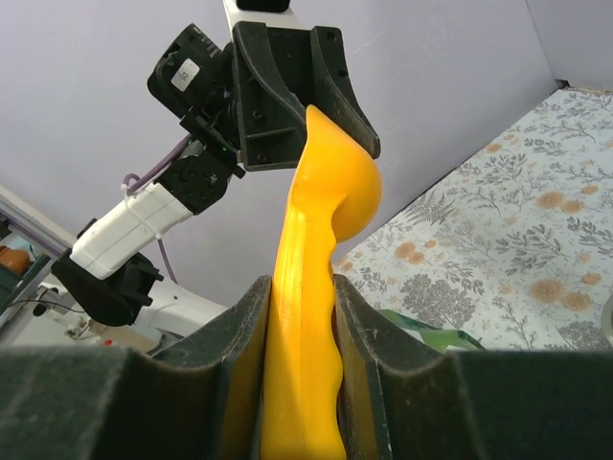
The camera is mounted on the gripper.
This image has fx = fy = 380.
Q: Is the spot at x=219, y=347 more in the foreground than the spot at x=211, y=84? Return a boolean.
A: true
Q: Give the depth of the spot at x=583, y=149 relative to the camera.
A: 25.5 inches
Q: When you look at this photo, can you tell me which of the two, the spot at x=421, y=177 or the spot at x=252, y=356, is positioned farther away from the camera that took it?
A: the spot at x=421, y=177
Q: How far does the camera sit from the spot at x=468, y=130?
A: 34.5 inches
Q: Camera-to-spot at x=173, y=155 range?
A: 15.8 inches
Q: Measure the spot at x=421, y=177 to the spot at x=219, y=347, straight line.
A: 35.4 inches
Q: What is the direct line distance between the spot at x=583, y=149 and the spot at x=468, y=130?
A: 10.6 inches
